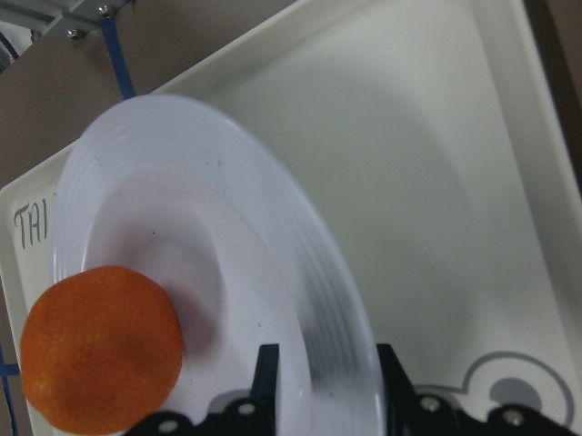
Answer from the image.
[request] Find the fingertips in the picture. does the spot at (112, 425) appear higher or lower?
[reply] lower
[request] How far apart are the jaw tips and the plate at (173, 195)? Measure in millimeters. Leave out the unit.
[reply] 106
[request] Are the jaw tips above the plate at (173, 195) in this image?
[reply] no
